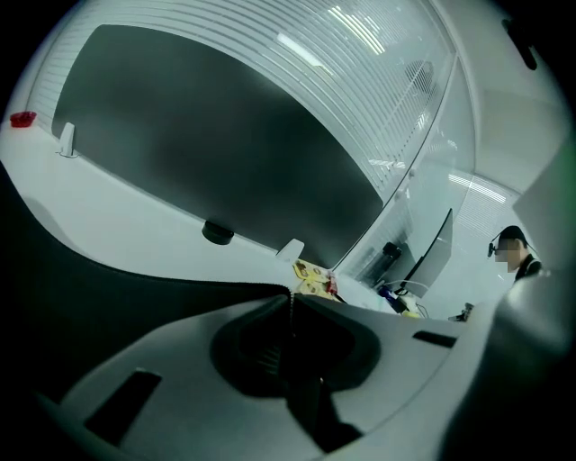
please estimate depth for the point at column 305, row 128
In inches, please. Approx. 7 in
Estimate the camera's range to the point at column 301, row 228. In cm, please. Approx. 27 cm
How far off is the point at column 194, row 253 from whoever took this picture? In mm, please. Approx. 163 mm
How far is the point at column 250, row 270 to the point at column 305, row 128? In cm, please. Approx. 24 cm
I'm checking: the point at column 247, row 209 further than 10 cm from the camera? Yep
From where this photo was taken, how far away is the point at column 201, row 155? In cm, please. Approx. 16 cm
